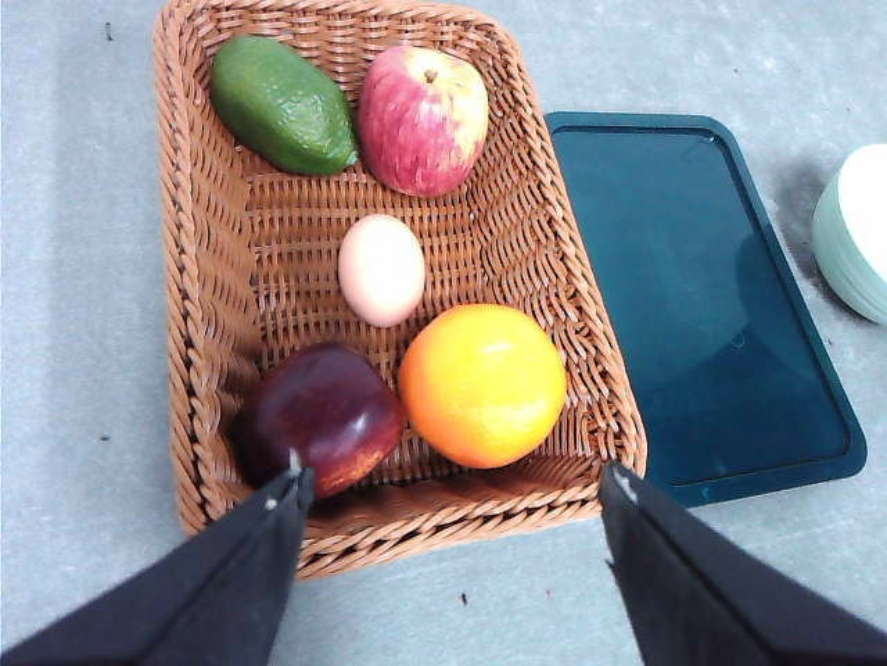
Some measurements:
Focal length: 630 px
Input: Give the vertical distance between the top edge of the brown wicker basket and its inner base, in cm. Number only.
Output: 5.6
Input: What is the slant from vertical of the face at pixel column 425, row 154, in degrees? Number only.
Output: 19
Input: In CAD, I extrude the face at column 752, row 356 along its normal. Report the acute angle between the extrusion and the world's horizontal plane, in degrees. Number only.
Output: 90
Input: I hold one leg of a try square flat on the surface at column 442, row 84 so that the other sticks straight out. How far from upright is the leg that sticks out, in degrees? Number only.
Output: 7
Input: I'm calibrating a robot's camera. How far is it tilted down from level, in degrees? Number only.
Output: 63
